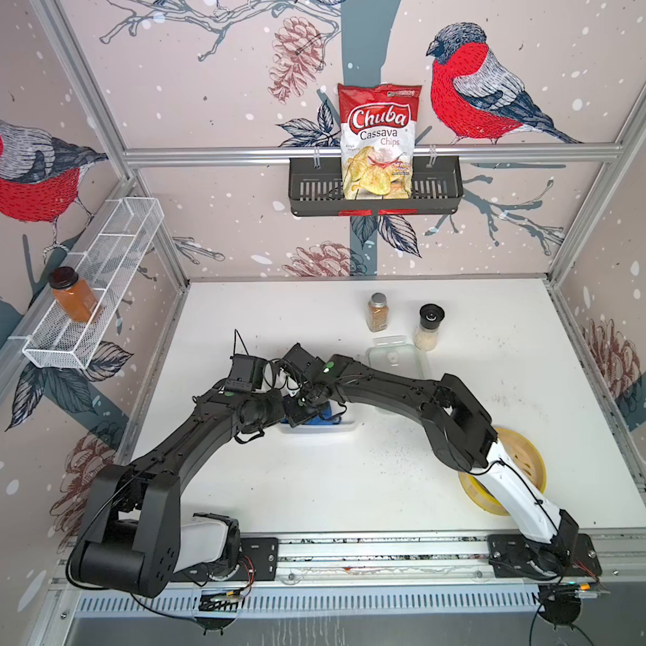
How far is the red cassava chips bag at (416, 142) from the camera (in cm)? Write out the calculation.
True span ≈ 24.2 cm
Edges: (411, 199), (422, 86)
Span in the image = sqrt((422 - 411)^2 + (199 - 86)^2) = 114 px
Focal length ≈ 390 px
Depth = focal length * true span / span in the image = 390 * 24.2 / 114 = 82.8 cm
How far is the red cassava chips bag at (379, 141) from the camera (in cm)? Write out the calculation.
True span ≈ 25.0 cm
Edges: (379, 83), (379, 199)
Span in the image = 199 - 83 = 116 px
Depth = focal length * true span / span in the image = 390 * 25.0 / 116 = 84.1 cm
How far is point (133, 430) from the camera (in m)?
0.98
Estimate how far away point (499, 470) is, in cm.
61.0
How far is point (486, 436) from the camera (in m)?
0.61
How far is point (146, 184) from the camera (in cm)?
102.0
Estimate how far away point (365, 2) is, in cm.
75.6
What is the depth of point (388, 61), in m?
0.83
